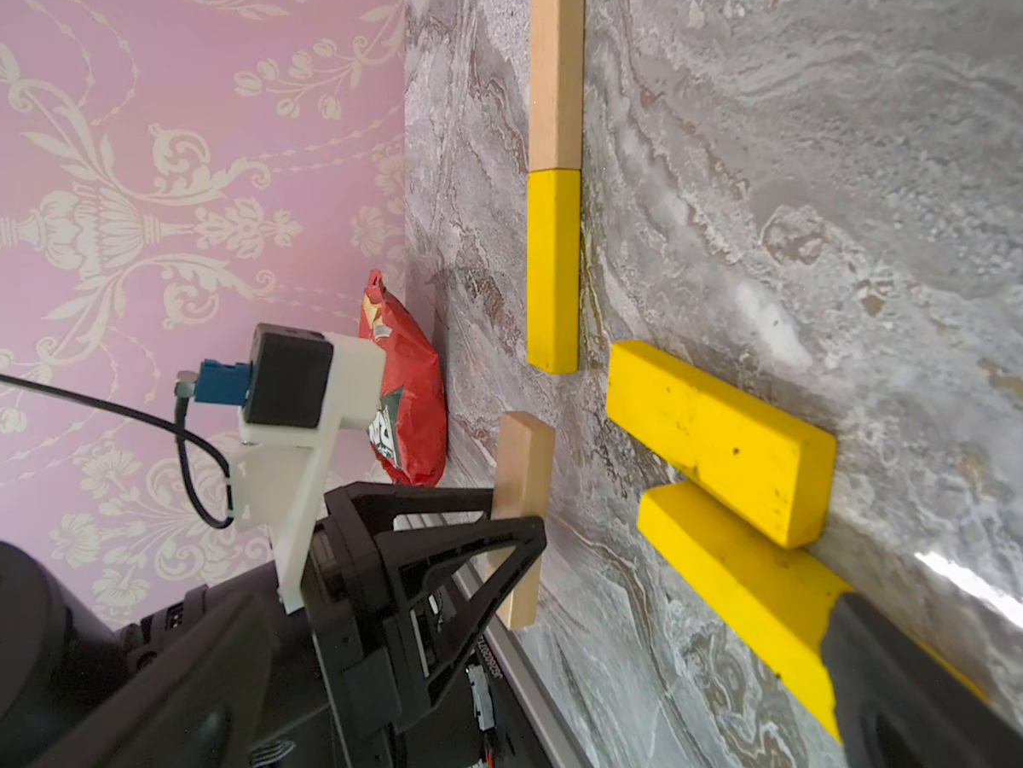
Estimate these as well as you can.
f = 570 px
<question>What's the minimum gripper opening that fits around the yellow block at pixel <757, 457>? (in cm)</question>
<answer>3 cm</answer>
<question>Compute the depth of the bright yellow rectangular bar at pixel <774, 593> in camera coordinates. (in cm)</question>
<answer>15 cm</answer>
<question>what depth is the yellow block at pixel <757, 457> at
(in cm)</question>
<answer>16 cm</answer>
